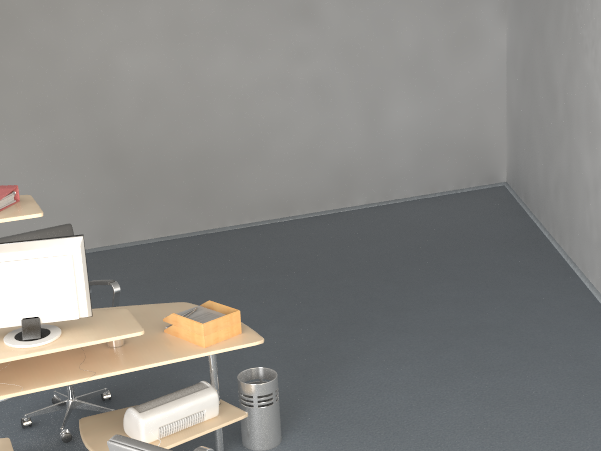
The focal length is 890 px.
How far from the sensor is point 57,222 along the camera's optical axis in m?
8.15

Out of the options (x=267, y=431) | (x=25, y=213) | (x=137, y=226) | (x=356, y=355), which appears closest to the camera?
(x=25, y=213)

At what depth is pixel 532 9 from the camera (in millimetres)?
8334

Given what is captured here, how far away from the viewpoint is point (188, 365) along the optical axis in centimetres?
566

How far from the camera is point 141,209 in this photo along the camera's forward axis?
27.7ft

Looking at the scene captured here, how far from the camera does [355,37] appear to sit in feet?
29.5

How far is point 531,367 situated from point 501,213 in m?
3.70

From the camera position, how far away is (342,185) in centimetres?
929

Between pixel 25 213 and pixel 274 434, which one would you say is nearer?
pixel 25 213

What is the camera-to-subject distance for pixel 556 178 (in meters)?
7.68

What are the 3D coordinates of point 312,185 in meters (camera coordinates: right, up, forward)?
(0.12, 0.41, 9.15)

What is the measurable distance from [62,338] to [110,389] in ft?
5.45

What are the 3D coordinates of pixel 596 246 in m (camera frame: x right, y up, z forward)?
(2.14, -0.15, 6.53)

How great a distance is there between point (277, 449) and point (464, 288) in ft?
8.88

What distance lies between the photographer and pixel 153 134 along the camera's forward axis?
328 inches

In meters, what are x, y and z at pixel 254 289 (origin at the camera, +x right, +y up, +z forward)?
(-0.37, -0.51, 7.04)

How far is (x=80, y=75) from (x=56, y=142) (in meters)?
0.65

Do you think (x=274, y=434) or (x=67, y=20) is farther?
(x=67, y=20)

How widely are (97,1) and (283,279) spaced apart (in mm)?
3042

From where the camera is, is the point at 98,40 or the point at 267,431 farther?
the point at 98,40

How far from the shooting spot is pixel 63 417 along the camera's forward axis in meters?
5.04

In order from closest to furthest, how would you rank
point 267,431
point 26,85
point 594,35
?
point 267,431 < point 594,35 < point 26,85

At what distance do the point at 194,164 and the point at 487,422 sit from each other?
15.1 ft
